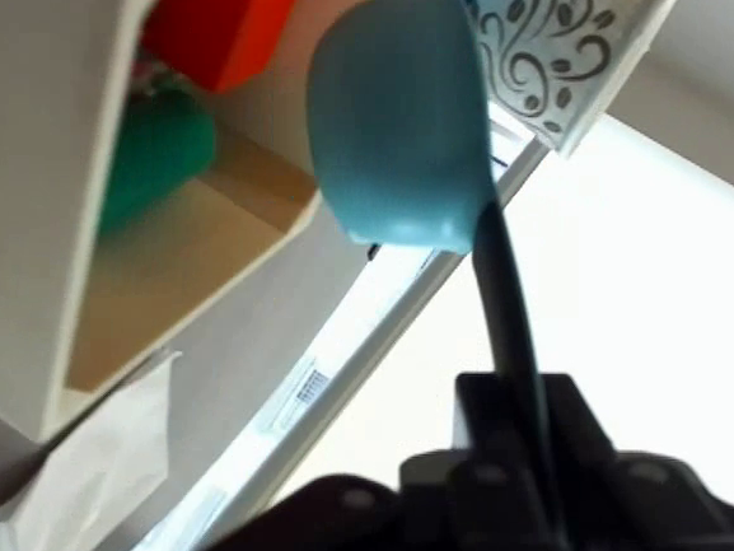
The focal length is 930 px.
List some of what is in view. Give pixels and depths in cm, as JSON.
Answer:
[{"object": "scoop", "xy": [398, 120], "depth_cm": 18.1}]

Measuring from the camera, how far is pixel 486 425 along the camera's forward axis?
14.5cm

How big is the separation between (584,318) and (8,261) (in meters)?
1.443

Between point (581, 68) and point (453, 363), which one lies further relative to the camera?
point (453, 363)

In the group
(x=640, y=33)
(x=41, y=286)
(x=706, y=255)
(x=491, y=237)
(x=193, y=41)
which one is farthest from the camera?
(x=706, y=255)

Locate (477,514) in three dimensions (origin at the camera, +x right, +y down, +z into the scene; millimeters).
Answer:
(14, 30, 115)

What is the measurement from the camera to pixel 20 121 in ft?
0.562

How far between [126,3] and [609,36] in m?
0.226

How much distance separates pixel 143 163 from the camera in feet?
0.867

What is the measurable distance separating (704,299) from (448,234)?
1.619 metres

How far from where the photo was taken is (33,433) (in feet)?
0.713

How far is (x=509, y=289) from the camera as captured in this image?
0.161 m

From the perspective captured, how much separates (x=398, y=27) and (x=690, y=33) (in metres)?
1.908

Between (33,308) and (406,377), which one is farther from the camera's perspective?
(406,377)

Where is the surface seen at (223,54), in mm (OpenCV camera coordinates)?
(-40, -61, 261)

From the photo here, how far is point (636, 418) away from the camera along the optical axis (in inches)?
57.33

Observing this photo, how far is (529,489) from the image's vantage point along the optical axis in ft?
0.407

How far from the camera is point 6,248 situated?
19.1cm
